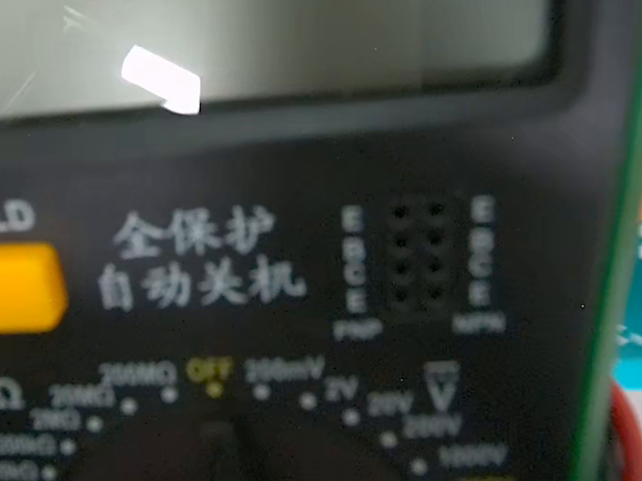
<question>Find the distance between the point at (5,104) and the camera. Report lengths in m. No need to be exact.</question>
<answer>0.05</answer>
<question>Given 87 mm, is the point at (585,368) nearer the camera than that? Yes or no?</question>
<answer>Yes</answer>
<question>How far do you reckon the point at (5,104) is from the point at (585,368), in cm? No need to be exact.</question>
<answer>6</answer>
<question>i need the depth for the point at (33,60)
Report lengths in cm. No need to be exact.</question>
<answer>5</answer>
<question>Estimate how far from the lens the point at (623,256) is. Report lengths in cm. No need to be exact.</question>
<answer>6</answer>
